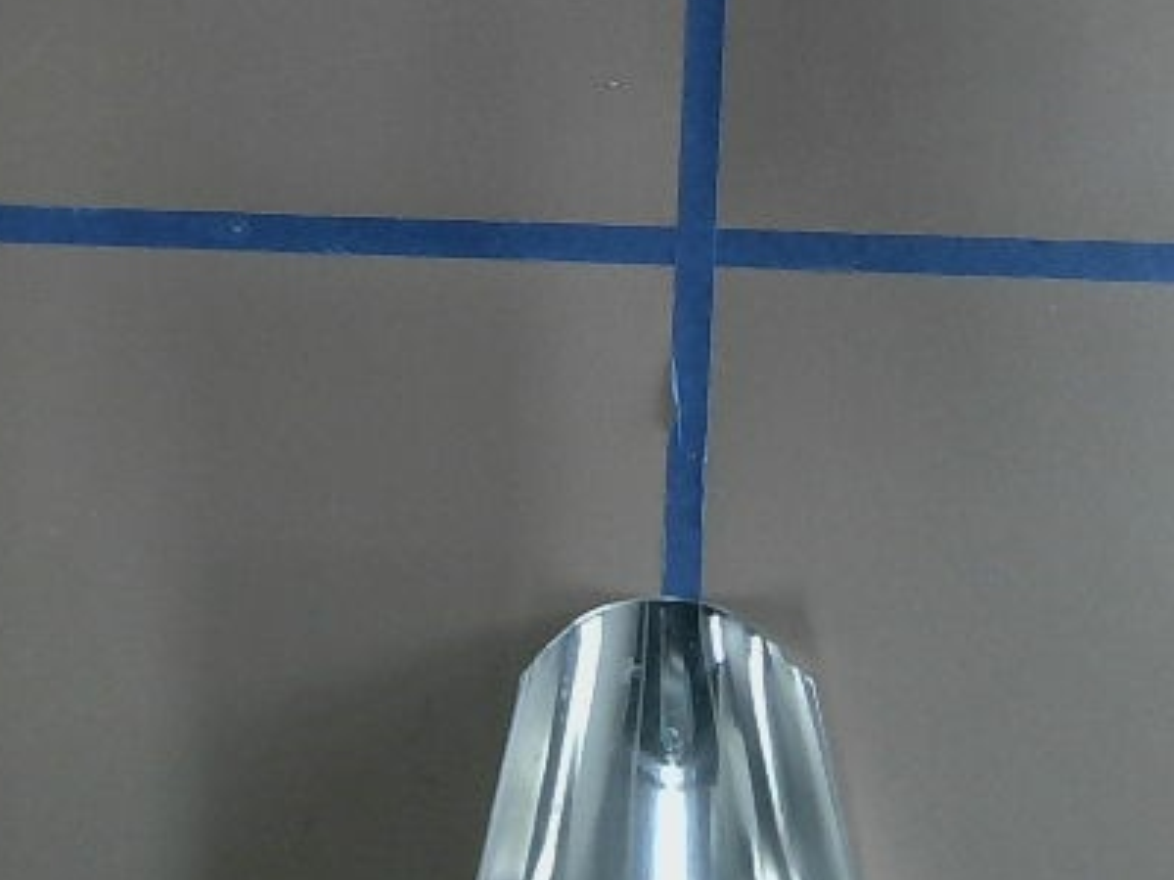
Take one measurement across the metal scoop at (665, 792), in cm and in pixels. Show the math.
Actual size ≈ 8.1 cm
Endpoints: (497, 792), (832, 792)
Size in pixels = 832 - 497 = 335 px
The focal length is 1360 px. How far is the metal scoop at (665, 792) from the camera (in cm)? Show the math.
Distance from the camera = focal length × actual size / size in pixels = 1360 × 8.1 / 335 = 32.9 cm
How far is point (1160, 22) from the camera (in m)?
0.34
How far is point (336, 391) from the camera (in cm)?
35.1
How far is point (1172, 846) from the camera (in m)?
0.34
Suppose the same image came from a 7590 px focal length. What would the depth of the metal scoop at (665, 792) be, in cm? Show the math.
Distance from the camera = focal length × actual size / size in pixels = 7590 × 8.1 / 335 = 183.5 cm
